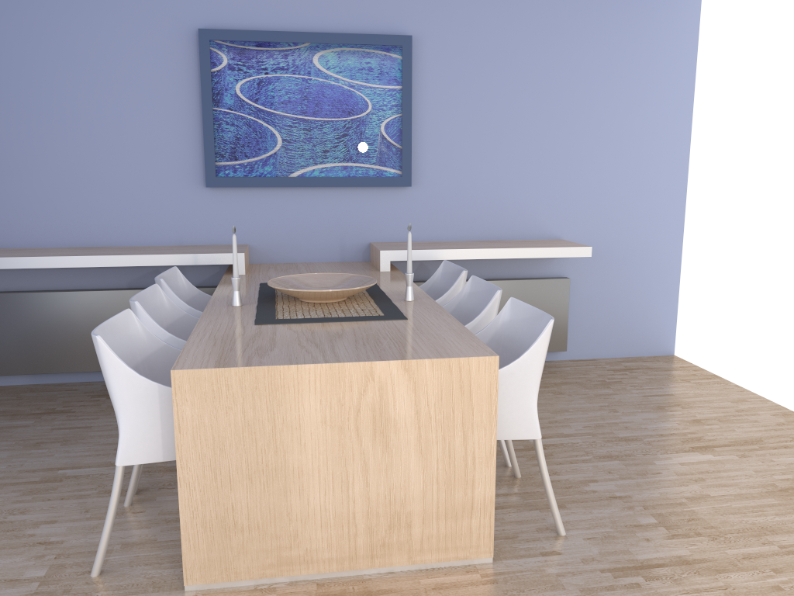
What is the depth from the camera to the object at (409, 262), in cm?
307.5
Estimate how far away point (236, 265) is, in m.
2.93
